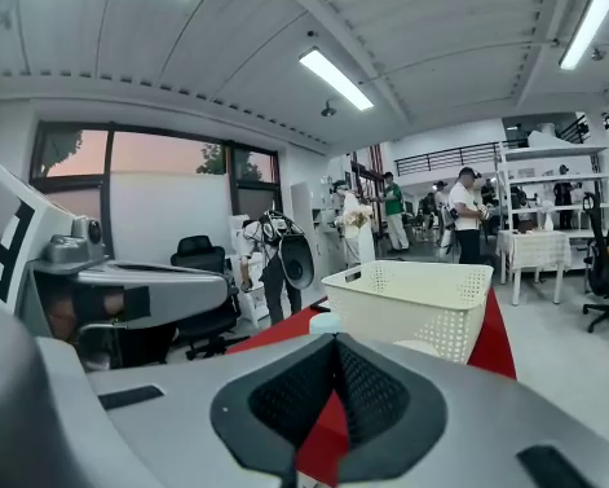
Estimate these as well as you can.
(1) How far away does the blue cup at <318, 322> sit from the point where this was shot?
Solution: 31.4 cm
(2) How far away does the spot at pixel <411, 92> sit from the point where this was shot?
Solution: 206.8 cm
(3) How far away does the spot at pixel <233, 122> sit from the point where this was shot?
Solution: 252.0 cm
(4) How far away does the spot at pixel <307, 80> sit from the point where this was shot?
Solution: 201.7 cm
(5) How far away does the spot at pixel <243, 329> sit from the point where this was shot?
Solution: 221.4 cm
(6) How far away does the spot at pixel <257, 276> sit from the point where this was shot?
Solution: 246.5 cm
